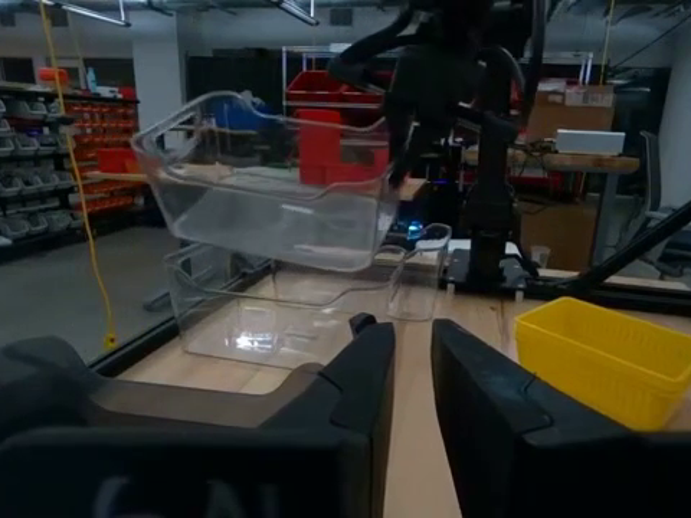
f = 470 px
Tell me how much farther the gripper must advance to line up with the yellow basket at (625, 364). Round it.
Approx. 24 cm.
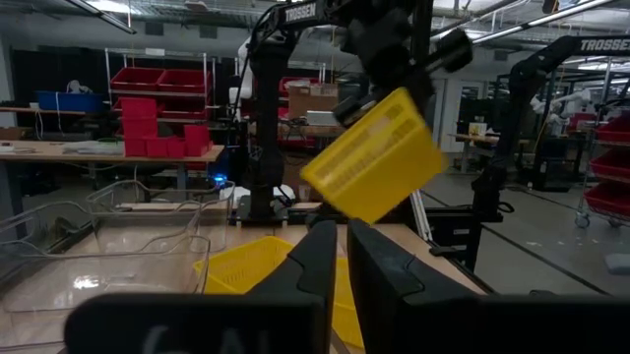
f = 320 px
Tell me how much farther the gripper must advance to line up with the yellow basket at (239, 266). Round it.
Approx. 31 cm.
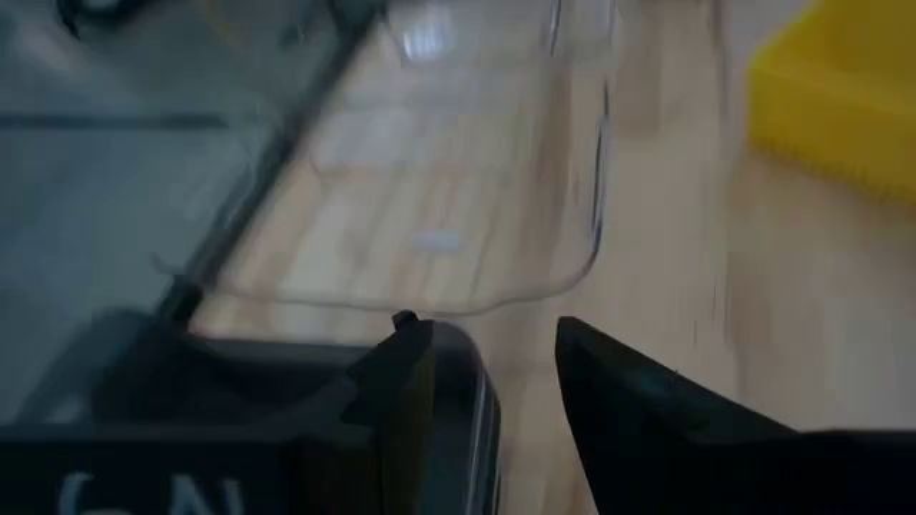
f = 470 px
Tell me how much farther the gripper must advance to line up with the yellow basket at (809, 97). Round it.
Approx. 21 cm.
